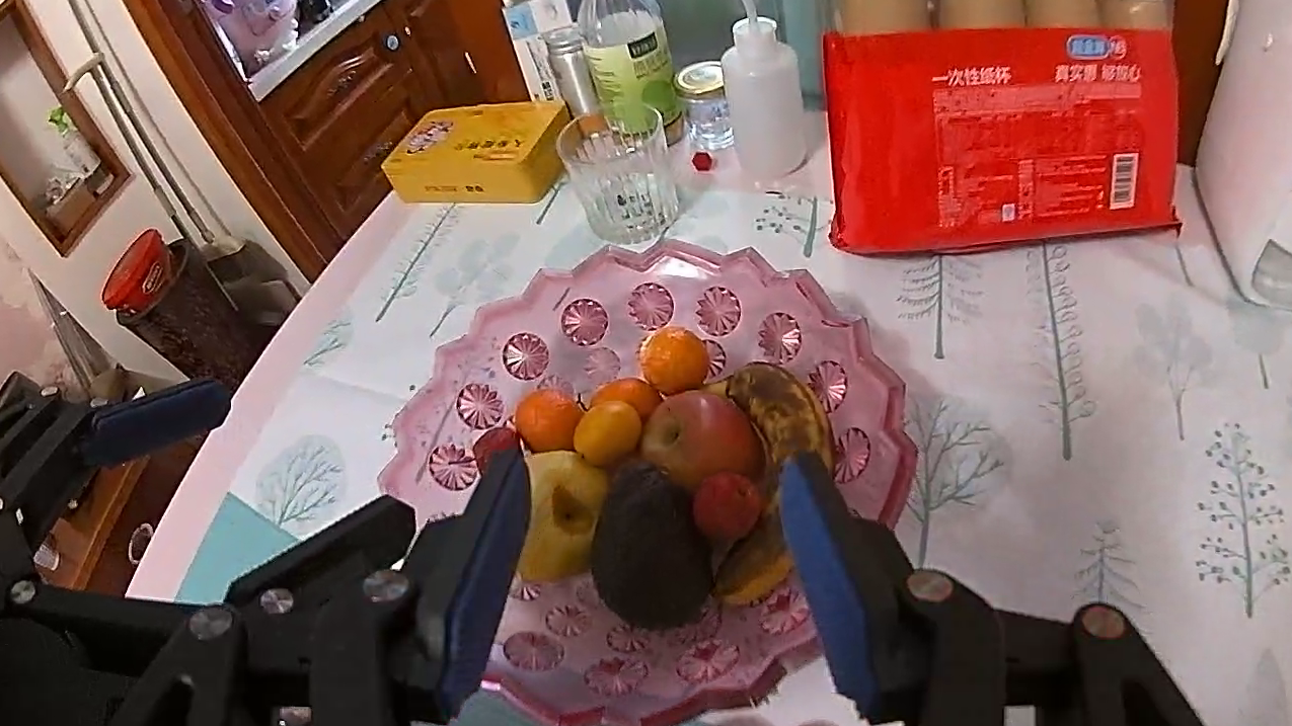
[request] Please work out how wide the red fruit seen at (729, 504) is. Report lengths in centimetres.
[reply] 3.1 cm
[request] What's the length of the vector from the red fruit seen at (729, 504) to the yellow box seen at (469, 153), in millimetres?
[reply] 424 mm
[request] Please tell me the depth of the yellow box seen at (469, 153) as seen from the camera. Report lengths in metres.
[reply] 0.553 m
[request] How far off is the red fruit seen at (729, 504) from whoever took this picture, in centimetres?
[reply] 26.6 cm
